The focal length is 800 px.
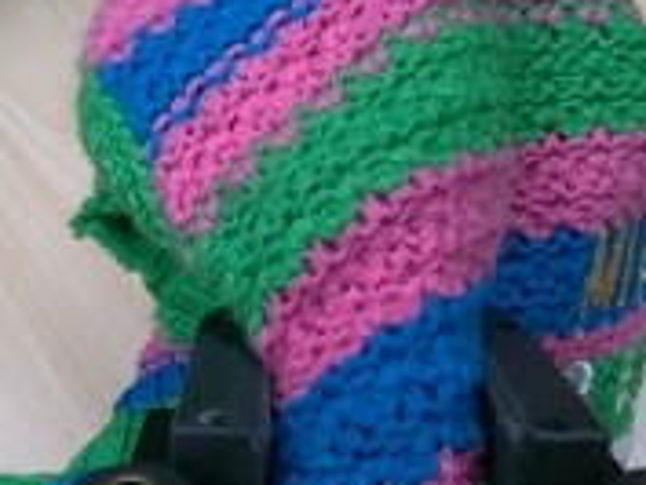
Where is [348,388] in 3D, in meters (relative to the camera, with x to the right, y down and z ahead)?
(0.002, 0.015, 0.080)

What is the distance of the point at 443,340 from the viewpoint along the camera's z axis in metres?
0.08

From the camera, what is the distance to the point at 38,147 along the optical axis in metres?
0.30

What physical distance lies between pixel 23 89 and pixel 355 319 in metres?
0.27

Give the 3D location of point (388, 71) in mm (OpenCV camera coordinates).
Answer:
(7, -18, 85)

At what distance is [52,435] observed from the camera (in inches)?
9.21

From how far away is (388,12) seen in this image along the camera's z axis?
8.6 centimetres

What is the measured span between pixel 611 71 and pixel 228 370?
0.191 feet

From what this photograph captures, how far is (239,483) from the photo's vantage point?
0.07 metres

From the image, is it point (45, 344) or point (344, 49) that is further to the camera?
point (45, 344)

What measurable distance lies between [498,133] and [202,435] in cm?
4.4

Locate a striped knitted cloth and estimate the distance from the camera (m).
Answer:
(399, 158), 0.083 m

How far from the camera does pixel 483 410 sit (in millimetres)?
81

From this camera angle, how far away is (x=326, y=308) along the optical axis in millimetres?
82

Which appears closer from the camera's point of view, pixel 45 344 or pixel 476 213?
pixel 476 213

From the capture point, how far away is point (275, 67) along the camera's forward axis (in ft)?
0.29

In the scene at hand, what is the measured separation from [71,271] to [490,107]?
20.9 centimetres

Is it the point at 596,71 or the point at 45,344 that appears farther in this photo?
the point at 45,344
